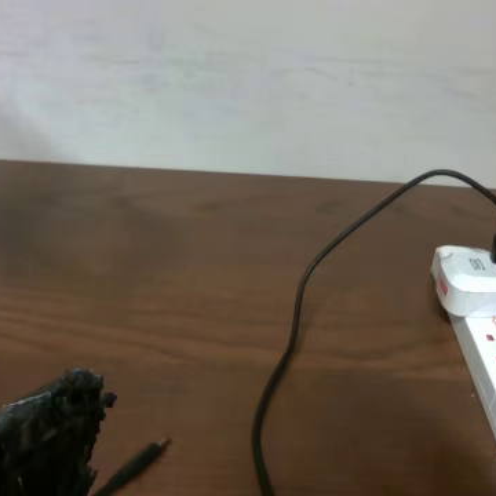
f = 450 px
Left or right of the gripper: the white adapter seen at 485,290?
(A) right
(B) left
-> A
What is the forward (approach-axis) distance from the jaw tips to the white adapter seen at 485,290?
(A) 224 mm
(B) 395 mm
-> A
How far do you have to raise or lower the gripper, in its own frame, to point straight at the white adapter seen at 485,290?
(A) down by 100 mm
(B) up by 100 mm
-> A
